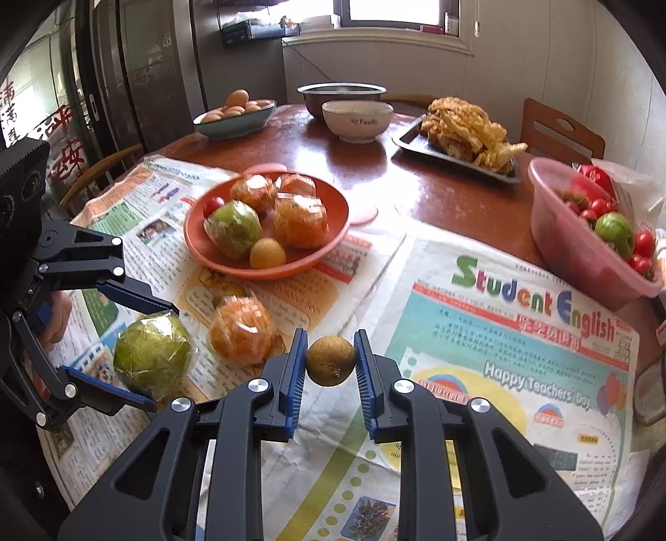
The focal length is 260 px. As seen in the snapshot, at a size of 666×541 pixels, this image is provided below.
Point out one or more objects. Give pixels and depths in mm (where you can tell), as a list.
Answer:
- orange plate [333,199]: 216 mm
- pink basin [582,245]
- wrapped green fruit [152,353]: 101 mm
- small brown round fruit [331,361]: 105 mm
- metal bowl [341,95]: 387 mm
- white bowl [358,120]: 319 mm

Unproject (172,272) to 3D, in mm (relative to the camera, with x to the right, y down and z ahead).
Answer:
(-139, -1, 194)

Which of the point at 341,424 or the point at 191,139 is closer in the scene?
the point at 341,424

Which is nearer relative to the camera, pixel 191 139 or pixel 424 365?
pixel 424 365

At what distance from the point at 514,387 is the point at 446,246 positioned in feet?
0.41

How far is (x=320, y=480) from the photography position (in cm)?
9.7

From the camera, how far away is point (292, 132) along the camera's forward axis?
0.43 m

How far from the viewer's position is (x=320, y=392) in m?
0.13

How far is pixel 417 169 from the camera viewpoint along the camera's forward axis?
307 millimetres

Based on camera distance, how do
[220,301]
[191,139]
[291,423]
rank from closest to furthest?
[291,423]
[220,301]
[191,139]

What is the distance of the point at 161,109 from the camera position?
0.70 meters

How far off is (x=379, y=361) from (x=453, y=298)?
0.10 meters

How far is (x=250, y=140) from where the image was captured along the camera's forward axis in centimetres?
41.7

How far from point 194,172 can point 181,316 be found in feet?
0.85

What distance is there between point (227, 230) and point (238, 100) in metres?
0.46

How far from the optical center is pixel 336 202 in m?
0.21

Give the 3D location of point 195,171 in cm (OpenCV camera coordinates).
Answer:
(-20.2, -15.5, 32.4)

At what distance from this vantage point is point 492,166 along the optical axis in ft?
0.93
